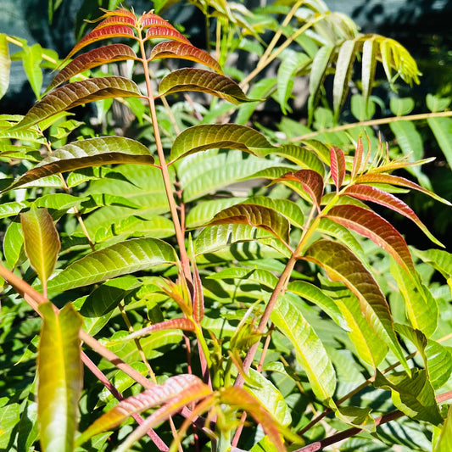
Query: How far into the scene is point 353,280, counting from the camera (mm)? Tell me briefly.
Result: It's roughly 408 millimeters from the lens.
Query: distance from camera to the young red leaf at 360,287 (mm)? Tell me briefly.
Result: Looks like 404 millimeters.
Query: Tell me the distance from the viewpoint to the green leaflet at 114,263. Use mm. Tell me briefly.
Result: About 425 millimeters.
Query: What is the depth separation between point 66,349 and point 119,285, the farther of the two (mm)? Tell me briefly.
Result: Around 142 millimeters deeper.
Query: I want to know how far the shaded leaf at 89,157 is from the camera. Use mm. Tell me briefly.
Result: I'd say 410 millimeters.
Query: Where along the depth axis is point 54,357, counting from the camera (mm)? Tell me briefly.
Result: Close to 318 millimeters.
